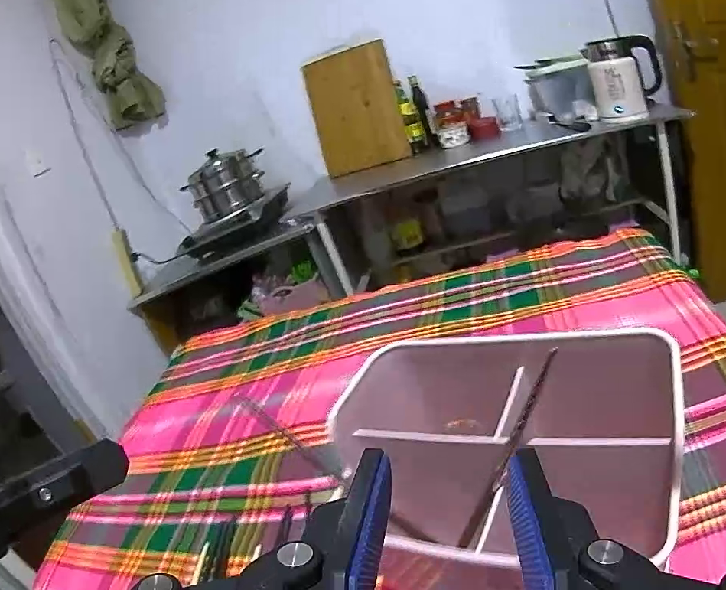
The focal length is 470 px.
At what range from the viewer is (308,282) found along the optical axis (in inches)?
55.17

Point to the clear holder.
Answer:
[595,442]

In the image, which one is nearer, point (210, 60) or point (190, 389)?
point (190, 389)

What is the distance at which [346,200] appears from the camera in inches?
50.21

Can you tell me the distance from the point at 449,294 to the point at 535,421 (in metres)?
0.374

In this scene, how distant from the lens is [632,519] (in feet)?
0.515

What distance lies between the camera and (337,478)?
1.194 ft

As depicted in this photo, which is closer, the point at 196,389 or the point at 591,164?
the point at 196,389

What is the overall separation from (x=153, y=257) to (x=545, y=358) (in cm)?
170.7

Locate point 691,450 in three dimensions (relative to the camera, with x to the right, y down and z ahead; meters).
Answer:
(0.210, 0.098, 0.238)

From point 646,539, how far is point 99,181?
5.712 ft

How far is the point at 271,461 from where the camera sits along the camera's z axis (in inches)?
16.27

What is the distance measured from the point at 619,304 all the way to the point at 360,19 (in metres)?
1.456

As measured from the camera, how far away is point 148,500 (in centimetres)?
44.2

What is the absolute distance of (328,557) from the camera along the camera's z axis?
77 mm

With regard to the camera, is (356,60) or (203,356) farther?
(356,60)

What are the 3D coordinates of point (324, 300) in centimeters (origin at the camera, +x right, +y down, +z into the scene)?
(-11.6, 1.5, 143.3)

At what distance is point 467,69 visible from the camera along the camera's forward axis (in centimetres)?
147.1
